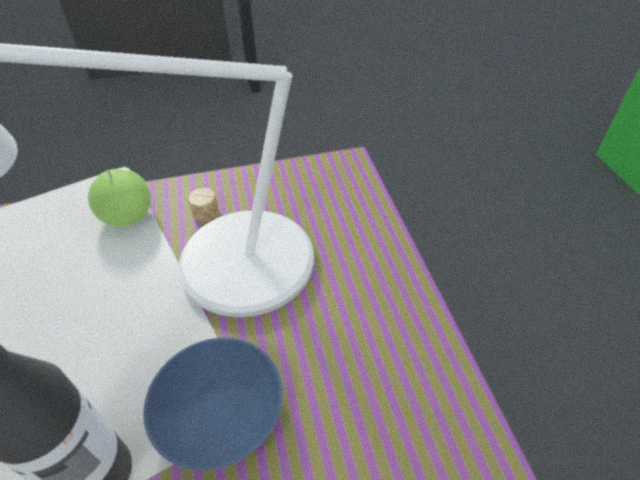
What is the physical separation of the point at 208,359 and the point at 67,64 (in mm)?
279

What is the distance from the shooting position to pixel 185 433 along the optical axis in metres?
0.42

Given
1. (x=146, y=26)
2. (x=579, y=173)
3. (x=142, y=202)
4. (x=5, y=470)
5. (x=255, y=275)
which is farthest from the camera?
(x=146, y=26)

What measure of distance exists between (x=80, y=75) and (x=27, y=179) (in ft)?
2.78

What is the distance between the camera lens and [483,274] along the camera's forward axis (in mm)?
1543

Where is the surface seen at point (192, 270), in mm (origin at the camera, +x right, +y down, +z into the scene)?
(-142, 34, 530)

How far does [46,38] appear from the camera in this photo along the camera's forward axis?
109.82 inches

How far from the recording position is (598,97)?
226.3cm

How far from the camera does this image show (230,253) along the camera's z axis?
0.55 metres

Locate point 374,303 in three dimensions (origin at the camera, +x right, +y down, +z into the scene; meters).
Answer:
(0.060, 0.069, 0.519)

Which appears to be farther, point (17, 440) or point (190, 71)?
point (190, 71)

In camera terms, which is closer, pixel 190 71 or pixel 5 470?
pixel 190 71

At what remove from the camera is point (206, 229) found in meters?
0.57

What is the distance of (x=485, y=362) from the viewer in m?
1.33

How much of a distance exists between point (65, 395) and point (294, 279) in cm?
26.0

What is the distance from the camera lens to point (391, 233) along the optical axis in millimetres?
590

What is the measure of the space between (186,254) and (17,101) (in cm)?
231.3
